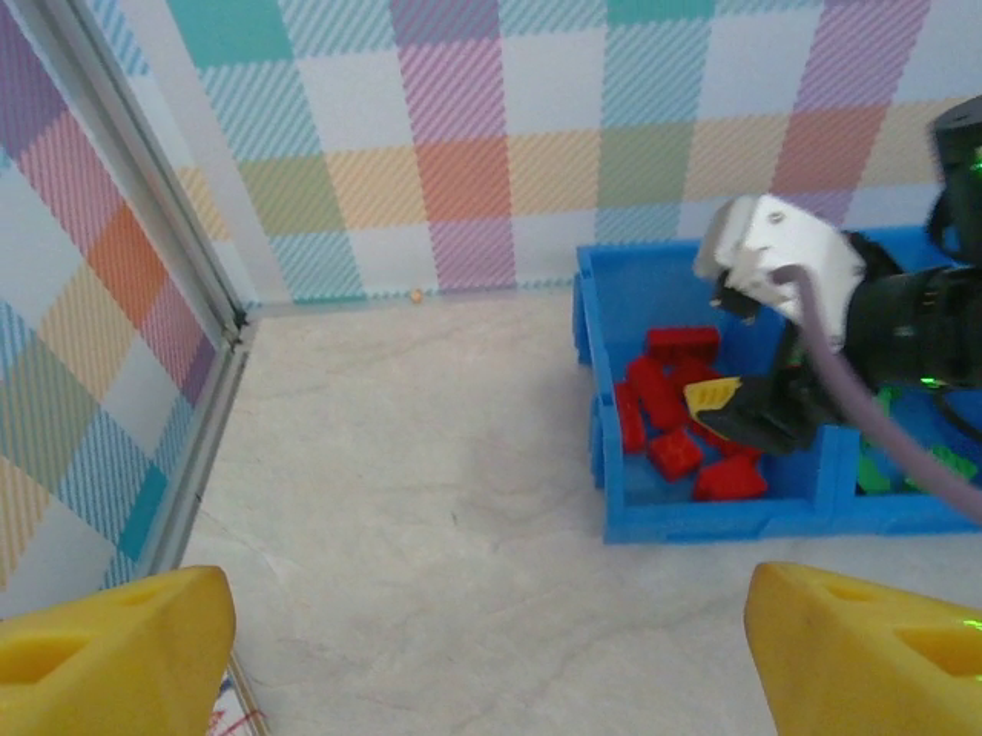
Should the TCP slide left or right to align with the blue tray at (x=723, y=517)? Pretty sure it's right.
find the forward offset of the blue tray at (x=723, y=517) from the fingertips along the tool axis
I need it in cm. About 25.4 cm along the axis.
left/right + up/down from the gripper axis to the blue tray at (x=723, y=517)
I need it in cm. You'd move 16.4 cm to the right and 19.6 cm down.
